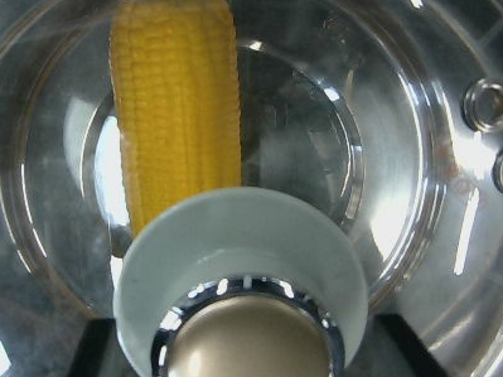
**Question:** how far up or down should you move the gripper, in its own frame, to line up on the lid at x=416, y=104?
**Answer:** Up: 6.0 cm

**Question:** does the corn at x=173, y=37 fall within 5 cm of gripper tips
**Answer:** No

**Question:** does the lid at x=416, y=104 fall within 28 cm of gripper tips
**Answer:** Yes

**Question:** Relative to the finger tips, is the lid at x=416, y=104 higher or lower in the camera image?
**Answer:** Higher

